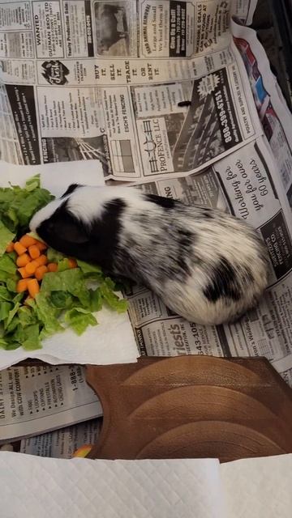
Please estimate the real-world length of the black and white guinea pig near 161,248, taking its longest visible dimension. Answer in centimeters.
23.0
What's the grasp width for the black and white guinea pig near 161,248 (centimeters)?
8.9
